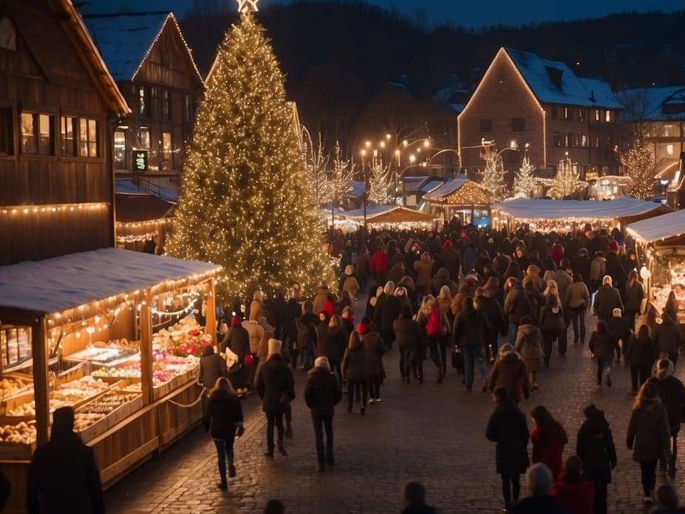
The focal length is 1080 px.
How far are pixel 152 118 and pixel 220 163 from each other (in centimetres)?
1668

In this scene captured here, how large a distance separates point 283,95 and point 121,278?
1129 cm

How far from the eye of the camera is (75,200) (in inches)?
639

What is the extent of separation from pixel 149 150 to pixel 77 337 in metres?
23.4

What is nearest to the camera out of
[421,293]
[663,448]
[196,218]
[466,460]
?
[663,448]

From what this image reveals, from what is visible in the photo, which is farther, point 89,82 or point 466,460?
point 89,82

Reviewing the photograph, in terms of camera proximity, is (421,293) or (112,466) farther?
(421,293)

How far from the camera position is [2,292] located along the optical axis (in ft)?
38.8

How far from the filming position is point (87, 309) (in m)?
12.3

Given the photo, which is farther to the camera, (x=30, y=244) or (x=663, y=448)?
(x=30, y=244)

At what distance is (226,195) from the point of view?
23896 mm

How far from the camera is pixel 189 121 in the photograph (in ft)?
141

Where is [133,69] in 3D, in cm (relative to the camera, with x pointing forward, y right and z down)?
(3760, -715, -644)

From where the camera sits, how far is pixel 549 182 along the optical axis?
77.0m

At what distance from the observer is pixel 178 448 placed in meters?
14.9

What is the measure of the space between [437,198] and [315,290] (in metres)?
32.0

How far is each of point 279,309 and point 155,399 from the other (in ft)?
24.7

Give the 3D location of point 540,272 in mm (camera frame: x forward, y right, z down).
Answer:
(26240, 4823, 389)

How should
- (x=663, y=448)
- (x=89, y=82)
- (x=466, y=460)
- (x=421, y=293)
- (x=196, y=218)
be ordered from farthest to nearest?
(x=421, y=293), (x=196, y=218), (x=89, y=82), (x=466, y=460), (x=663, y=448)

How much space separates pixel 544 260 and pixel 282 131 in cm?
758

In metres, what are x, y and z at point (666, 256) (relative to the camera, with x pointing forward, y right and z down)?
(22.72, 6.88, -0.01)

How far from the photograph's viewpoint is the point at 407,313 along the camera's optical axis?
18.9 metres

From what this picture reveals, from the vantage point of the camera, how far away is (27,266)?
14.0 m
